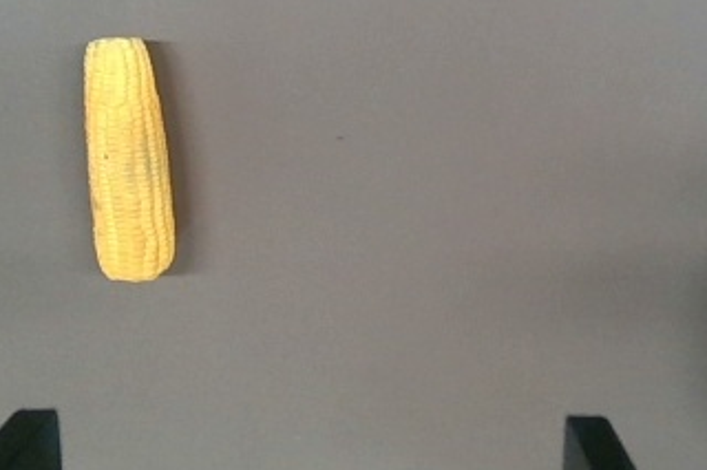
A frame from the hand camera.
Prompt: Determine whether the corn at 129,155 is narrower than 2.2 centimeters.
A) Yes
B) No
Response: B) No

